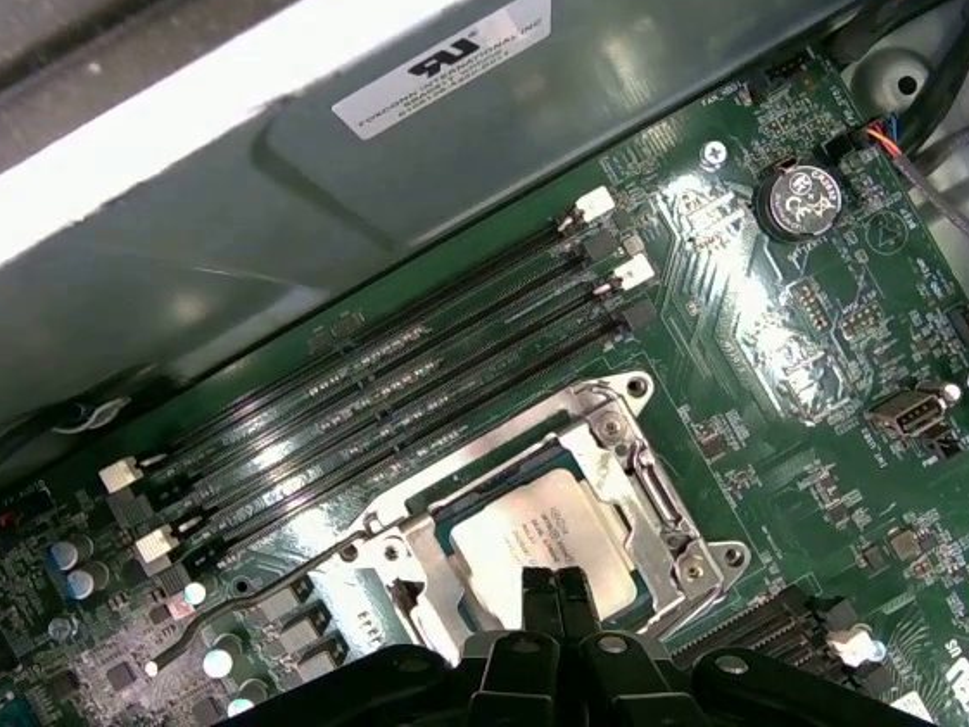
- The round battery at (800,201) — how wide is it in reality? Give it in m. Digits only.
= 0.023
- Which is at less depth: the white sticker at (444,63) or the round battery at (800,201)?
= white sticker
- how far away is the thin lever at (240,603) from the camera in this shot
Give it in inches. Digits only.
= 7.5
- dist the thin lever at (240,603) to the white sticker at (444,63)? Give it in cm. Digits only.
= 16.8
